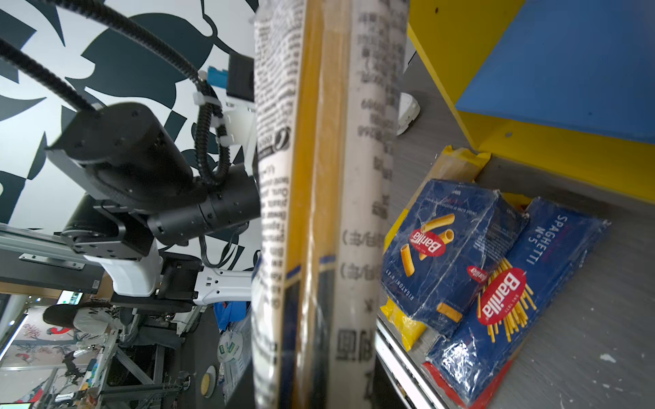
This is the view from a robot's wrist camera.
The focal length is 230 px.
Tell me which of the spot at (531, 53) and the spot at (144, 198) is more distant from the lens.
the spot at (531, 53)
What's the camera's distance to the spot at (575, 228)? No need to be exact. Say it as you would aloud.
twenty-eight centimetres
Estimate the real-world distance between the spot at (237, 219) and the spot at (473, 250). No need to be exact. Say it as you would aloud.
twenty-nine centimetres
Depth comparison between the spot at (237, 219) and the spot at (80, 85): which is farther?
the spot at (80, 85)
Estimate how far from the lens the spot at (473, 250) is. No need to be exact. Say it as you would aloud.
twenty-nine centimetres
